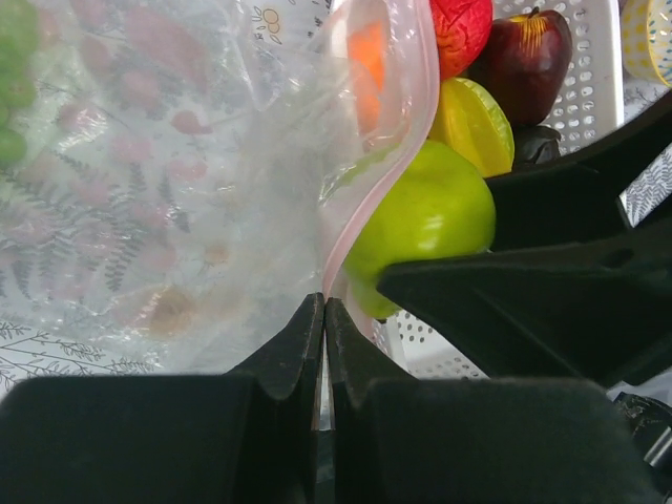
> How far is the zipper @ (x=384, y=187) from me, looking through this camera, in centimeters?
16.1 centimeters
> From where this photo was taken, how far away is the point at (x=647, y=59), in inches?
15.2 inches
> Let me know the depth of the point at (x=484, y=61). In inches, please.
12.7 inches
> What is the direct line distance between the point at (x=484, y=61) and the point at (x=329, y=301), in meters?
0.280 meters
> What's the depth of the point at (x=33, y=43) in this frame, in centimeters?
24.6 centimeters
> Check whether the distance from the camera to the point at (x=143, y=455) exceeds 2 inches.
no
